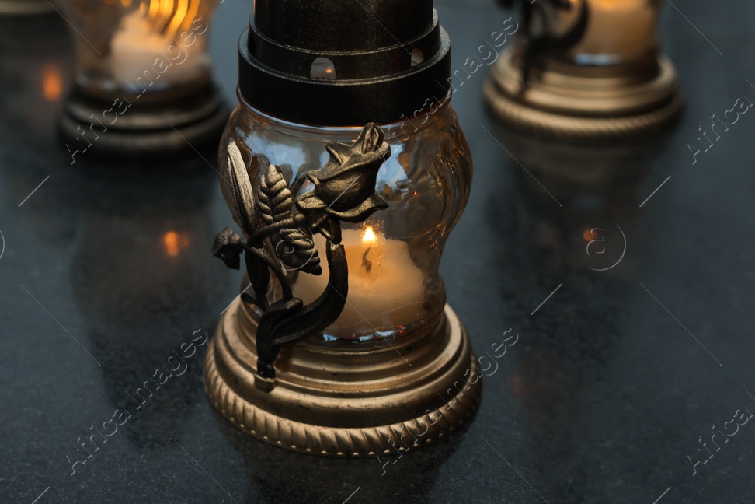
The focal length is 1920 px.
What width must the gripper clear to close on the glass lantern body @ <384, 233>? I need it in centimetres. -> Approximately 9.6 cm
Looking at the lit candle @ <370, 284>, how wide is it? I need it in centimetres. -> Approximately 4.6 cm
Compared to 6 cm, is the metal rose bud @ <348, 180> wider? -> No
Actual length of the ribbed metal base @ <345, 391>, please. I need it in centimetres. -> Approximately 10.2 cm
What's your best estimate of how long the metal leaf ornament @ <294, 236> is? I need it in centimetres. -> Approximately 9.6 cm
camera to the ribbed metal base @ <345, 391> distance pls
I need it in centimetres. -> Approximately 70.5 cm
